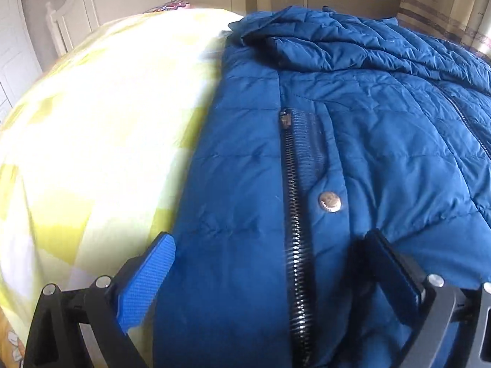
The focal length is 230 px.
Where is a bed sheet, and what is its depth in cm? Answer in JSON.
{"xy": [84, 133], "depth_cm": 15.4}
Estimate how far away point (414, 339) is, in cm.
4.0
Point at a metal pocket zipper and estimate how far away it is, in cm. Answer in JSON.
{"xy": [296, 222], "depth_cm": 10.9}
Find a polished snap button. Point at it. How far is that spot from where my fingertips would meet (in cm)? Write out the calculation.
Where the fingertips would meet: at (268, 230), depth: about 13.1 cm
Polished snap button: at (330, 202), depth: about 11.4 cm
Forward = object depth - fingertip depth = 11.4 - 13.1 = -1.7 cm
Right of the fingertips: about 3.2 cm
Down from the fingertips: about -1.8 cm
Total distance = sqrt(forward^2 + right^2 + down^2) = sqrt((-1.7)^2 + 3.2^2 + (-1.8)^2) = 4.0 cm
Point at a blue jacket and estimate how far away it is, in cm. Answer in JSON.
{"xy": [380, 133], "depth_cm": 14.2}
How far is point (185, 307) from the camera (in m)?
0.085
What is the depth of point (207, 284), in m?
0.091
